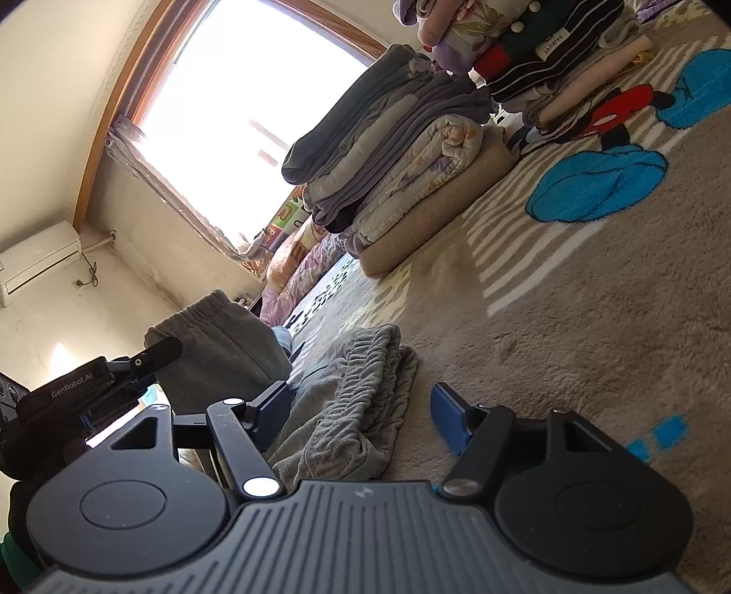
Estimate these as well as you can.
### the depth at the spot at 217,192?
~6.3 ft.

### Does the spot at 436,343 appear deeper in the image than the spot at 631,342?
Yes.

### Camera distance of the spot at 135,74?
~4.8 ft.

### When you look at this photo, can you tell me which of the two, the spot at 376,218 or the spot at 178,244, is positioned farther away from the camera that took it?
The spot at 178,244.

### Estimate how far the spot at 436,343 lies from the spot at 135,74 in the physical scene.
~8.3 ft.

